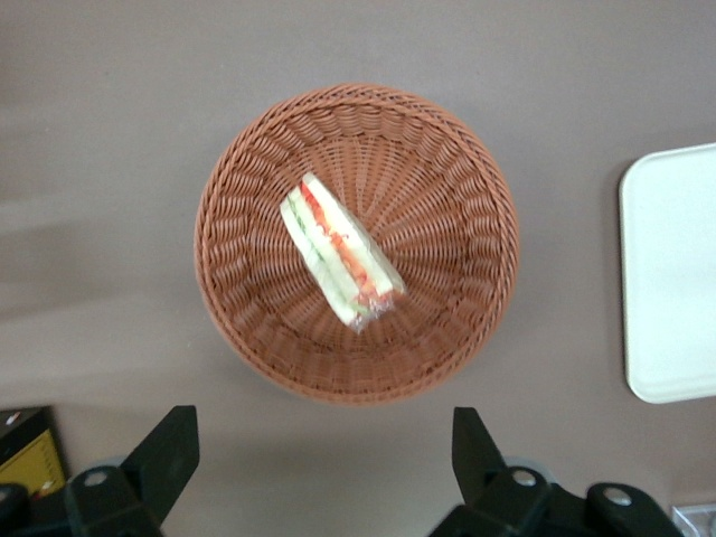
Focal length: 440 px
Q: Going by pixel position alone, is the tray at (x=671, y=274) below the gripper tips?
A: No.
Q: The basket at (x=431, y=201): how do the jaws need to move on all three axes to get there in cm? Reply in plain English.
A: 8.1 centimeters right, 7.8 centimeters up and 27.2 centimeters forward, relative to the hand.
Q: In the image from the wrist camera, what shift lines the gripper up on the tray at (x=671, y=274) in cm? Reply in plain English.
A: Approximately 33.6 centimeters right and 0.4 centimeters up.
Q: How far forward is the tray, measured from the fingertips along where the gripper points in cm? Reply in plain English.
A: Approximately 28.7 centimeters.
